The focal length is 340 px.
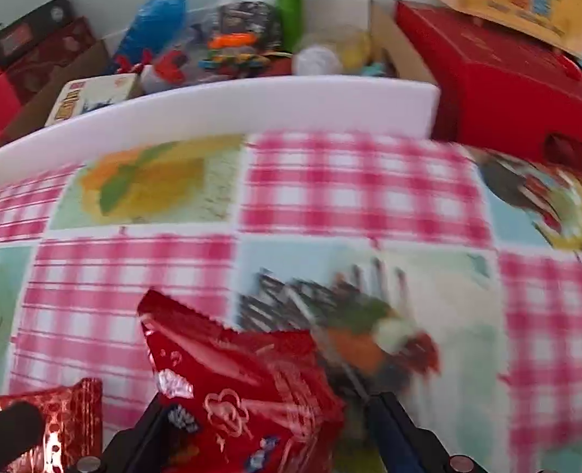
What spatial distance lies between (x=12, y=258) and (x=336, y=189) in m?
0.200

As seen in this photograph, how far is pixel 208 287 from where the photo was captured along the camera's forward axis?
142 mm

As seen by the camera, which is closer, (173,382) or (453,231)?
(173,382)

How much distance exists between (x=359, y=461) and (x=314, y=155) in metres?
0.150

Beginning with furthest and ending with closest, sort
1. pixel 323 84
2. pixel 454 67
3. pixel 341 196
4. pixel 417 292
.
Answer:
1. pixel 454 67
2. pixel 323 84
3. pixel 341 196
4. pixel 417 292

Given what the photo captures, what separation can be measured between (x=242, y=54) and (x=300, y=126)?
19.2 cm

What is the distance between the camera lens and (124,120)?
8.26 inches

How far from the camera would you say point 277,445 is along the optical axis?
7.1 cm

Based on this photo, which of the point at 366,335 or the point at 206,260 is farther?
the point at 206,260

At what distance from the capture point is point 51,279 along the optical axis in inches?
5.90

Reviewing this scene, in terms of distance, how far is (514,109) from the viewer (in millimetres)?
227

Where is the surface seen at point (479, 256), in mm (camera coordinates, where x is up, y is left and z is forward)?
(-6, -90, 143)

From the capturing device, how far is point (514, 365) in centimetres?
11.6

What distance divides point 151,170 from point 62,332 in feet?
0.338

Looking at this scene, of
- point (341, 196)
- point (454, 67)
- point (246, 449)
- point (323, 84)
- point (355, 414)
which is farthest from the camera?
point (454, 67)

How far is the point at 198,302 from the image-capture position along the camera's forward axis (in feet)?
0.455

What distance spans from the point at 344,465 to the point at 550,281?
13.6 centimetres

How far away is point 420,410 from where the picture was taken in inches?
4.37

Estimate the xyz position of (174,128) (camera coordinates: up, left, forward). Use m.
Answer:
(0.077, 0.077, 0.213)

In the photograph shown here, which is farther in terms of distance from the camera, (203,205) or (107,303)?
(203,205)

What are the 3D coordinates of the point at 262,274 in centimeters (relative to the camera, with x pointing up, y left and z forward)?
(-1.6, 1.2, 14.3)

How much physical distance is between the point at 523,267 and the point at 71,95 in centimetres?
44.3

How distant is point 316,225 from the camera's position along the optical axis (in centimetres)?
15.4
